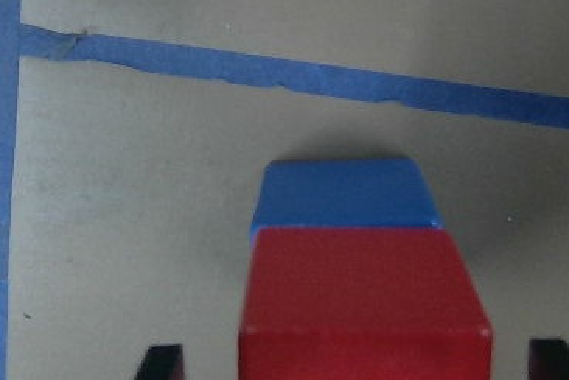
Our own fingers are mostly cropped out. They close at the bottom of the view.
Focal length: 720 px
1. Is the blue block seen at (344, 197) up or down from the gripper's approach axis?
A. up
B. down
A. up
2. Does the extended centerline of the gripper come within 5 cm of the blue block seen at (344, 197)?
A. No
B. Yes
B. Yes
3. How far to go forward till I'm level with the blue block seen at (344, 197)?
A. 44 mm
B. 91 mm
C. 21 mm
A. 44 mm
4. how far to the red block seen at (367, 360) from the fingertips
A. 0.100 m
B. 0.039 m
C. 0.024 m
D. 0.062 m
C. 0.024 m
